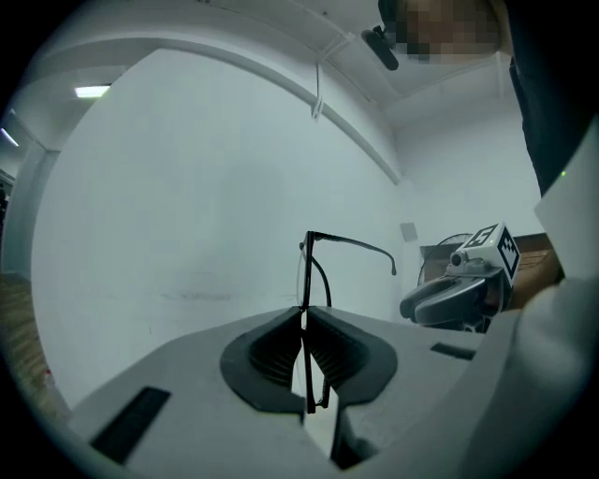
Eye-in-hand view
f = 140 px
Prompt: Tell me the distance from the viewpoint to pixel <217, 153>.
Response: Maybe 403 millimetres.

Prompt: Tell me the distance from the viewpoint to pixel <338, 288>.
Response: Maybe 682 millimetres.

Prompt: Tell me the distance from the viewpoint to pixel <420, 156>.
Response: Maybe 1304 millimetres.

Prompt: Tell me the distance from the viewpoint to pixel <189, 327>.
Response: Maybe 311 millimetres.

